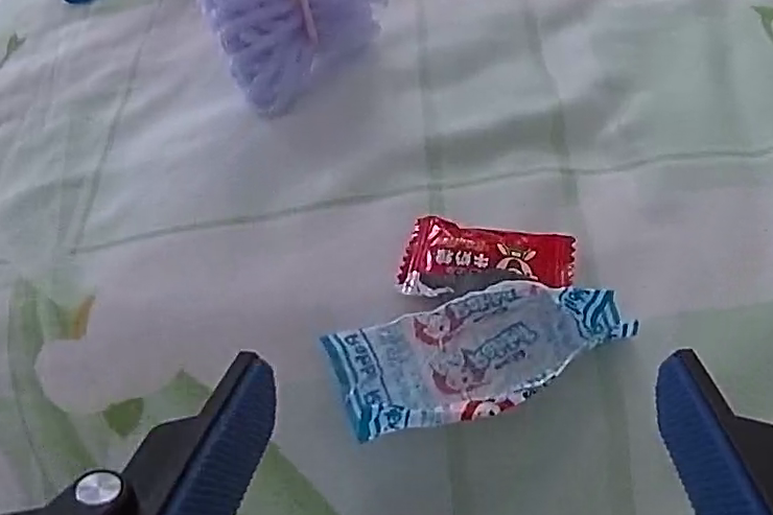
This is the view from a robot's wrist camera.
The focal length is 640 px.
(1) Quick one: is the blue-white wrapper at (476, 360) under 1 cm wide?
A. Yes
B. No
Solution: B
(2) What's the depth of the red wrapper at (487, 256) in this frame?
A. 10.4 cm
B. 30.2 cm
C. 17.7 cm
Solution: C
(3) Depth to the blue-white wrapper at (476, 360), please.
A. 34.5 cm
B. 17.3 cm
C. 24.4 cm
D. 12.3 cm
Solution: B
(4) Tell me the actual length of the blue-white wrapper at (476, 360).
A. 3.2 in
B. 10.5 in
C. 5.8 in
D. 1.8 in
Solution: A
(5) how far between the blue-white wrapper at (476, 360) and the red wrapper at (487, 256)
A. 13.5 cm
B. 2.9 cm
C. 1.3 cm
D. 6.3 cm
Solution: B
